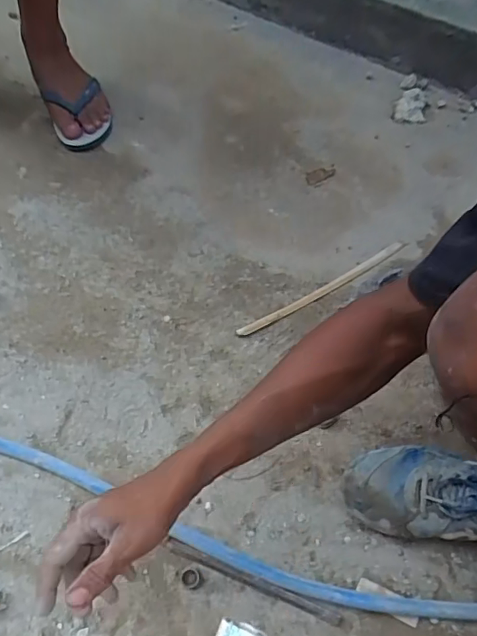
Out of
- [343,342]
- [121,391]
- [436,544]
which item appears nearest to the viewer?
[343,342]

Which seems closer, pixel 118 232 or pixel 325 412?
pixel 325 412

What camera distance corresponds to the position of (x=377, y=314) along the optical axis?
1.373ft

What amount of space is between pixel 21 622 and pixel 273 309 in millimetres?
496

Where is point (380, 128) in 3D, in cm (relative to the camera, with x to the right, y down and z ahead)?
(25.5, -32.8, 95.9)

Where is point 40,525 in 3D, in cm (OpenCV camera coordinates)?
(-23.4, 24.7, 58.2)

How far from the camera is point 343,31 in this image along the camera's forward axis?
105.2 centimetres

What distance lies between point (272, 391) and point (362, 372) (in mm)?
80

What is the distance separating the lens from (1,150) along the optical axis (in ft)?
3.08

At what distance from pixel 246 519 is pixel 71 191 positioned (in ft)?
2.00

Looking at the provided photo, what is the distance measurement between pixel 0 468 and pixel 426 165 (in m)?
0.80

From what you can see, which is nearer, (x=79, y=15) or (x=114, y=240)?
(x=114, y=240)

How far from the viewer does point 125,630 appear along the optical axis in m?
0.51

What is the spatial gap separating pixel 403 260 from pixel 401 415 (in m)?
0.26

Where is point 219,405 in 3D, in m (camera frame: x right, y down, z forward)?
(-0.025, 0.118, 0.661)

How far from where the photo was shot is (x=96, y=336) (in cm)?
73.2

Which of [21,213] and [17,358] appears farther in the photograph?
[21,213]

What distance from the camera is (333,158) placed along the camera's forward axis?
915mm

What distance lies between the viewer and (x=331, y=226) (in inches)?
32.48

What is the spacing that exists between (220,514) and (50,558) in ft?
0.75

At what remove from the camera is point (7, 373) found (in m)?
0.70

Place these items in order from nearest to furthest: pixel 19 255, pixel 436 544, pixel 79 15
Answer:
pixel 436 544, pixel 19 255, pixel 79 15

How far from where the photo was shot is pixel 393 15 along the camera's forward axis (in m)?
1.01
